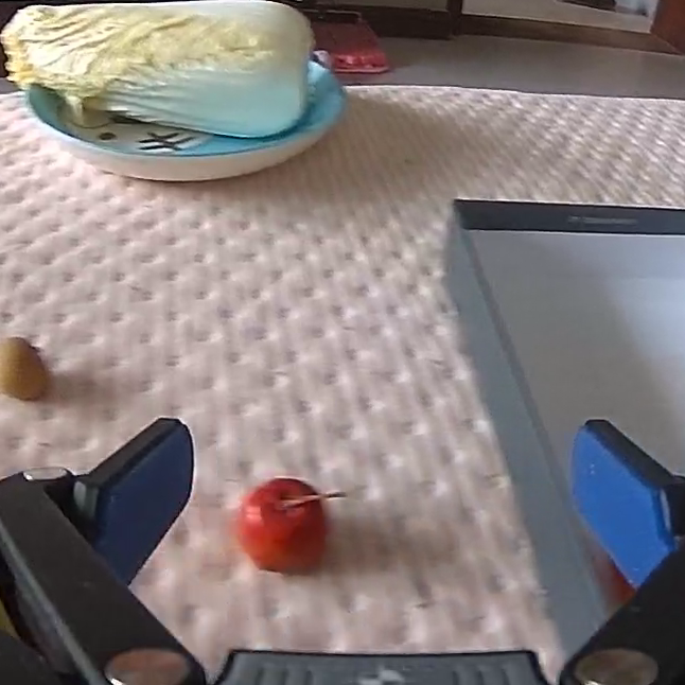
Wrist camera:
**Ranking the cabbage and the small red fruit by distance from the camera, which comes out farther? Reply in plain English.**
The cabbage is deeper.

**How wide is the small red fruit from the gripper's point of view? Use centimeters. No need to be exact. Reply in plain English.**
About 3 centimetres, judging by the image.

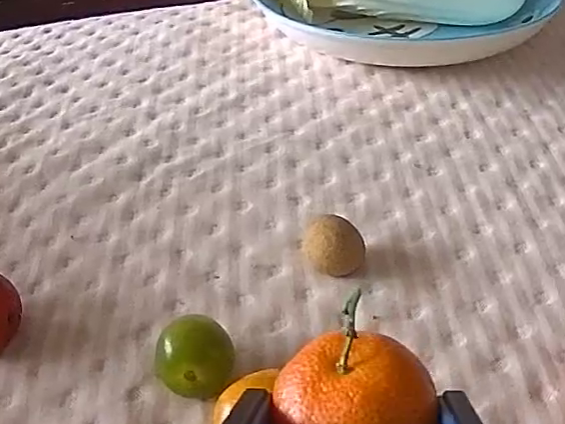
**Ranking the brown fruit and the stemmed tangerine by distance from the camera, which comes out farther? Reply in plain English.**
The brown fruit is deeper.

